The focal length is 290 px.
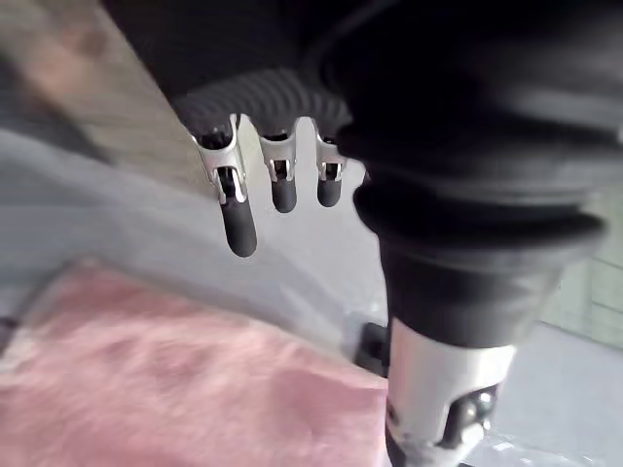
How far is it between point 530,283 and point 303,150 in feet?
1.265

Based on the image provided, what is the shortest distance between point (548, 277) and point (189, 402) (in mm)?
309

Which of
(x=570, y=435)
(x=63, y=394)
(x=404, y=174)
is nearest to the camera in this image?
(x=404, y=174)

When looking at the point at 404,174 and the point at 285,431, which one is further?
the point at 285,431

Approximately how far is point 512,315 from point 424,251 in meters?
0.024

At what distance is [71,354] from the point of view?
0.895 feet

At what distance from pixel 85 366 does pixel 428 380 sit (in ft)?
1.040

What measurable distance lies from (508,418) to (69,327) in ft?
1.732

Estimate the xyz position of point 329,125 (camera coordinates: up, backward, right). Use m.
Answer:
(0.039, -0.099, 0.004)

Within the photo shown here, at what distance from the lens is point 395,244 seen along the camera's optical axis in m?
0.070

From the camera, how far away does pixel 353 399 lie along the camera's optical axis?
0.960ft

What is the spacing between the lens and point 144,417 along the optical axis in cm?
27.2

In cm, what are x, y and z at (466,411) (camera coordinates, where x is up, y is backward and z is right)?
(-4.5, -8.0, 4.0)

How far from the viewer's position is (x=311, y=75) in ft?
0.231

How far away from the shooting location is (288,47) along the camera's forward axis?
0.065 m

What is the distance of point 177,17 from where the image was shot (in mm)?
62

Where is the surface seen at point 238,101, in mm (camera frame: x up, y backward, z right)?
(41, -85, -23)

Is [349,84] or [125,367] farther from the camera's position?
[125,367]

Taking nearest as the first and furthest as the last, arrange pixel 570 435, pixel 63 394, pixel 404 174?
pixel 404 174, pixel 63 394, pixel 570 435

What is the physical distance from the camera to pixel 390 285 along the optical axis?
8.2cm

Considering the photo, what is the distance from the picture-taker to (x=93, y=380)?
27.0cm

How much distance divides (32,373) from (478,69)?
381 millimetres
